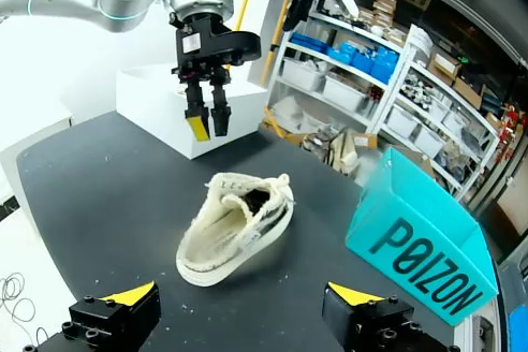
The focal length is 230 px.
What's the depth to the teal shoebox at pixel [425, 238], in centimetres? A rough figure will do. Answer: 31 cm
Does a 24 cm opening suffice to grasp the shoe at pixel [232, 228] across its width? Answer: yes
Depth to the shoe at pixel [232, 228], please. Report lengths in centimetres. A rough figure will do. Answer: 36 cm
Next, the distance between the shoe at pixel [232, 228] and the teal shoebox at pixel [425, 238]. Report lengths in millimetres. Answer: 350 mm
